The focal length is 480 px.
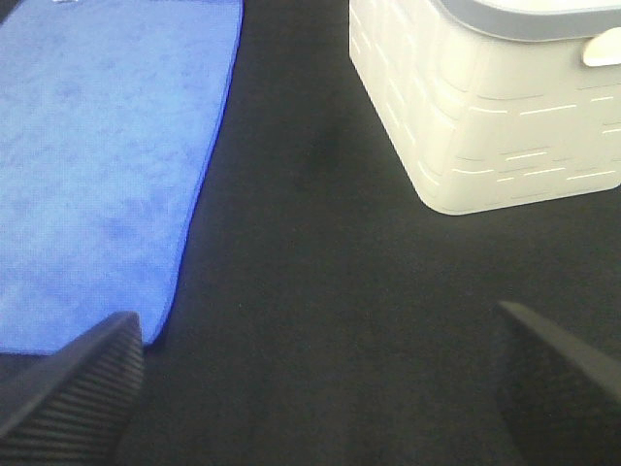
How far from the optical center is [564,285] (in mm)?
404

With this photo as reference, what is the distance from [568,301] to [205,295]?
0.294 m

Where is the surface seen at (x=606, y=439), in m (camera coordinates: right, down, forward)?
(0.046, 0.035, 0.077)

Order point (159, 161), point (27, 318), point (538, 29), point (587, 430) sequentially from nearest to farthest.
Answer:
point (587, 430) → point (538, 29) → point (27, 318) → point (159, 161)

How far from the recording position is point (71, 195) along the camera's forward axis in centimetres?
46.8

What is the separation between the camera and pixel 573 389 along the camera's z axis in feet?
0.281

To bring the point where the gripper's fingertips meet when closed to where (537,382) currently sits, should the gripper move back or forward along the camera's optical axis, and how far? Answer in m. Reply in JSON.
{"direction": "back", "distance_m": 0.023}

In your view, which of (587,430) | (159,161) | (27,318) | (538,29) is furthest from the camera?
(159,161)

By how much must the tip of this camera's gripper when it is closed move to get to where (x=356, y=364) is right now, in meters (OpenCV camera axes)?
(0.034, 0.079, 0.243)

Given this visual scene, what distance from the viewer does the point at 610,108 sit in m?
0.365

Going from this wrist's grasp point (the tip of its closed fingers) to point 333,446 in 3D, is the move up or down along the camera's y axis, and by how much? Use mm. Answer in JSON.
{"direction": "down", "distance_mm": 123}

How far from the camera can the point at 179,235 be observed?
1.439 ft

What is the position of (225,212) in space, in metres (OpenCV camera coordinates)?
(-0.080, -0.004, 0.455)

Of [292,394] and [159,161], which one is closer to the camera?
[292,394]

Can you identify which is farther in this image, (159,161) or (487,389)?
(159,161)

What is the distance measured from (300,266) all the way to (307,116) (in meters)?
0.197

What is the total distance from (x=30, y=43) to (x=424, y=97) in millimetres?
524

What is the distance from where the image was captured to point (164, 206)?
46.1cm

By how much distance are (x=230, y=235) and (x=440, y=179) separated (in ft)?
0.627

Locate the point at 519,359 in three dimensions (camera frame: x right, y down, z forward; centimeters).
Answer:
(4.4, 3.0, 10.4)

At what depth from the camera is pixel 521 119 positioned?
35.7cm

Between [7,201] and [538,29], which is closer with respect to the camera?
[538,29]

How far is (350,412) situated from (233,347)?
10.0 centimetres

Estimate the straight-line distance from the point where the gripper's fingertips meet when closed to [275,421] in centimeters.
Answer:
24.5

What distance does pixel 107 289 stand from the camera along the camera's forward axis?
40.4 centimetres

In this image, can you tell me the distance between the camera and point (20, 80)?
580mm

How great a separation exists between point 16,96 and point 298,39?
342 millimetres
